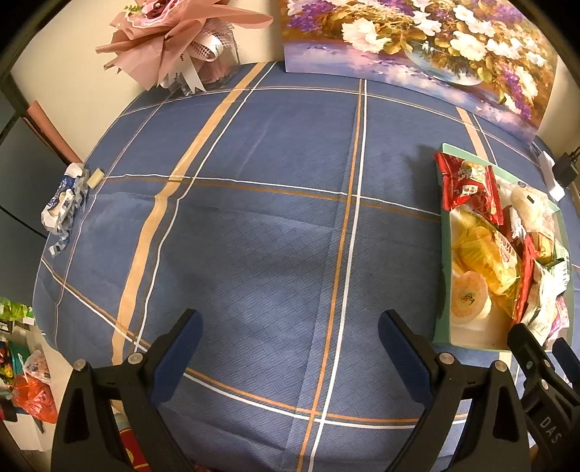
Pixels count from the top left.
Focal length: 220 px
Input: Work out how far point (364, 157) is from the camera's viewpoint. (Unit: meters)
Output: About 0.243 m
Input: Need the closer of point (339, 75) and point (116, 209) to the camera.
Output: Point (116, 209)
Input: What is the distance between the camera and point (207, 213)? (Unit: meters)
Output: About 0.237 m
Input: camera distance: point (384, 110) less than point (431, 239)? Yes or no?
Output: No
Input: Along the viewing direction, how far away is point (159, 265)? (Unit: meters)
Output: About 0.221 m
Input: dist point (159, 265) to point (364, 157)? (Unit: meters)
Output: About 0.271 m
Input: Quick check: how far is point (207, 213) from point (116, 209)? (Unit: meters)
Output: About 0.180 m
